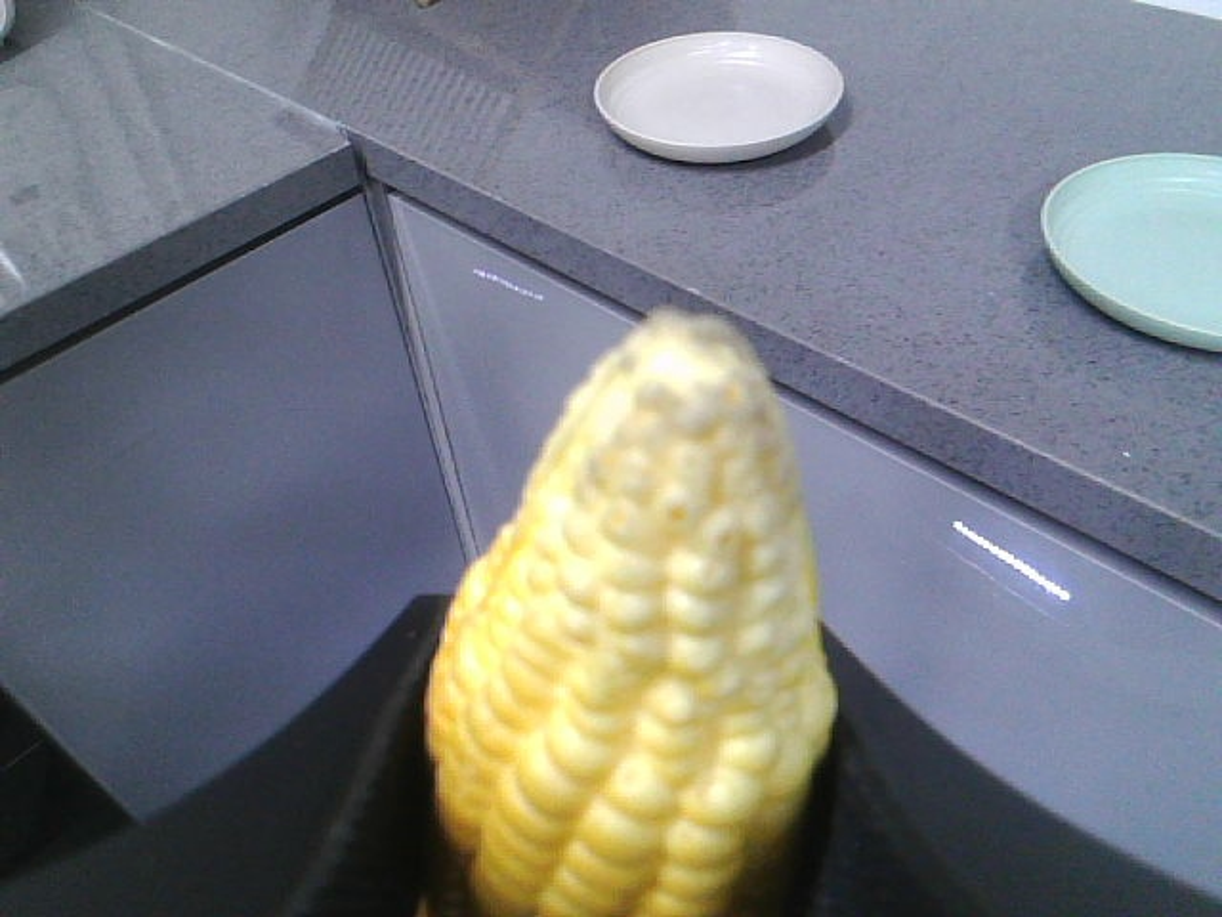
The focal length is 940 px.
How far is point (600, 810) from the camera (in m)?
0.080
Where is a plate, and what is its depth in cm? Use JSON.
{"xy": [707, 96], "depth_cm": 80.7}
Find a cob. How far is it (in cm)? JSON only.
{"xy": [631, 702], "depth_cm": 7.9}
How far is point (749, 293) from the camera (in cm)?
62.2
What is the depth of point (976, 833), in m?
0.070
